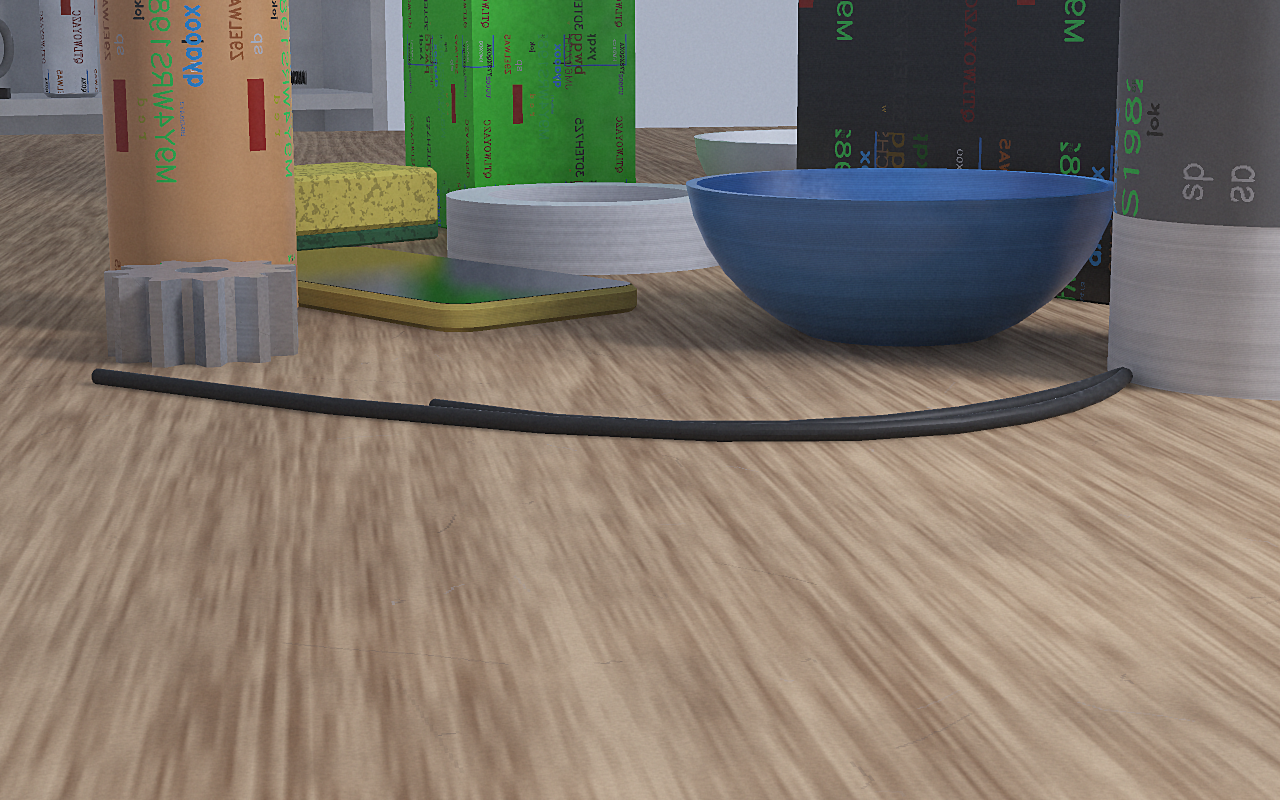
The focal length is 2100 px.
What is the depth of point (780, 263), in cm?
55.0
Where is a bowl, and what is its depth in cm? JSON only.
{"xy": [901, 247], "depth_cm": 53.2}
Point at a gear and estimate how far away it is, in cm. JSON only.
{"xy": [201, 312], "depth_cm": 53.5}
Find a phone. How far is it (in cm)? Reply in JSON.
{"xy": [450, 290], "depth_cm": 62.4}
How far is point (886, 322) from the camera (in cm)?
55.3
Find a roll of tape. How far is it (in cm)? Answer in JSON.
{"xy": [577, 228], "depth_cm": 72.6}
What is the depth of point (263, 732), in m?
0.261
